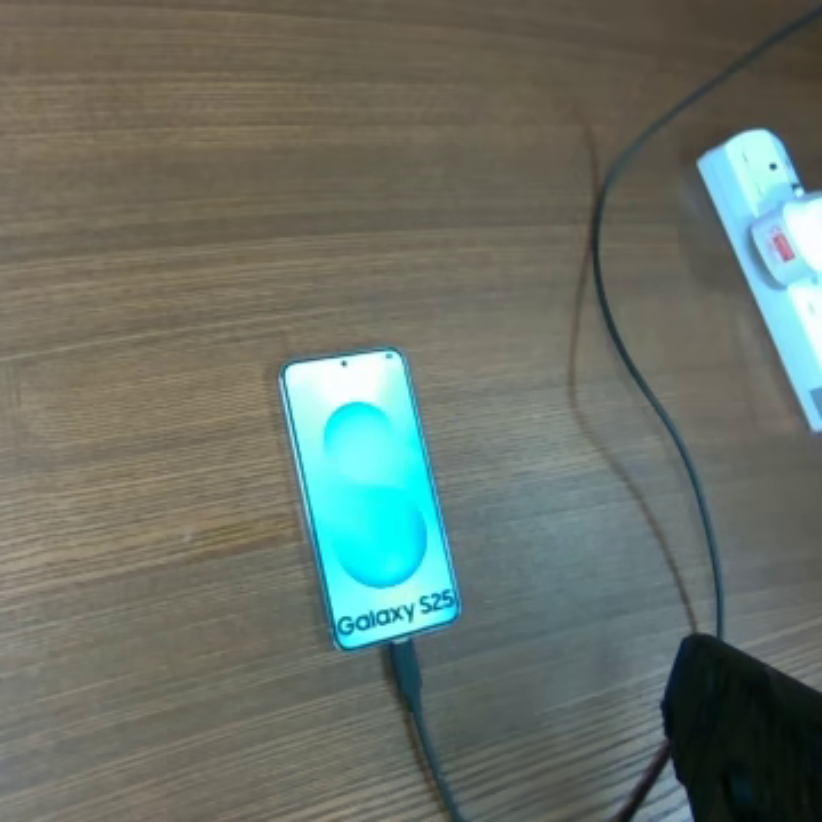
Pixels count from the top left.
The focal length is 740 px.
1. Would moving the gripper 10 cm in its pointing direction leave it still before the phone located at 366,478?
yes
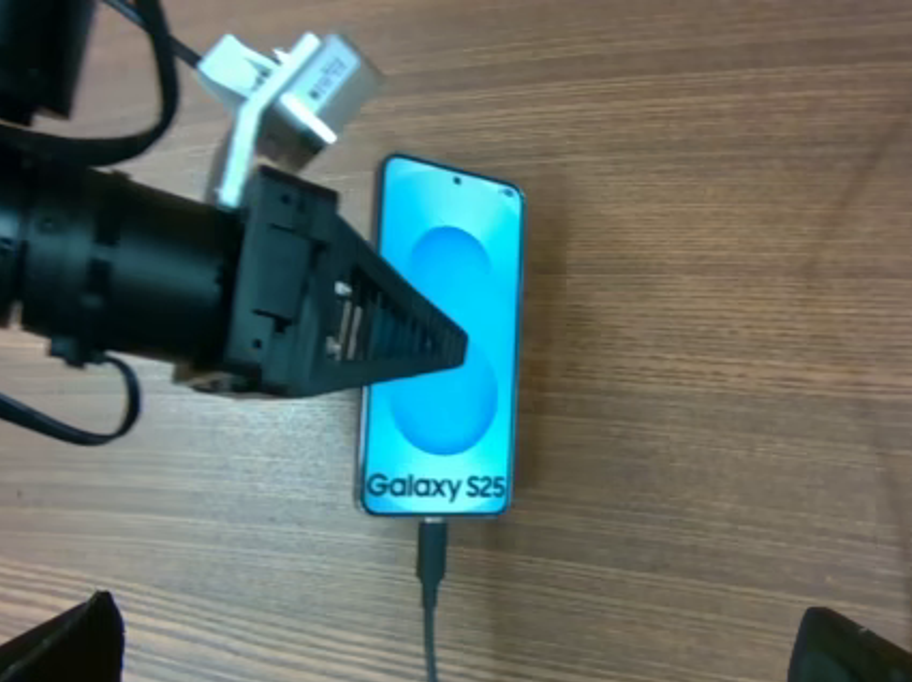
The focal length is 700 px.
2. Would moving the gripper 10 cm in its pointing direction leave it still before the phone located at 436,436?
yes
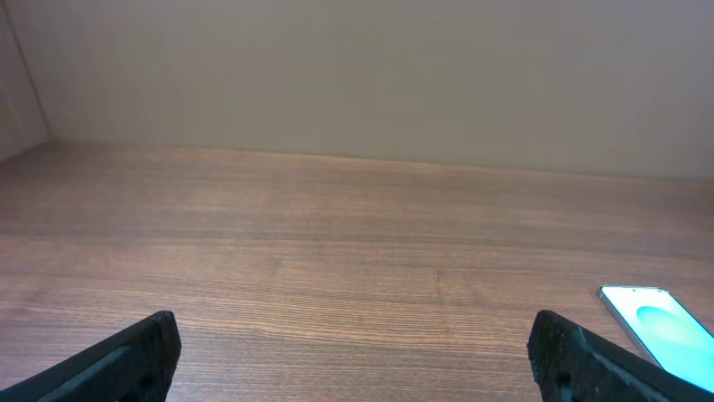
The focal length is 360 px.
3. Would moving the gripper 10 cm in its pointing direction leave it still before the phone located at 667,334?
yes
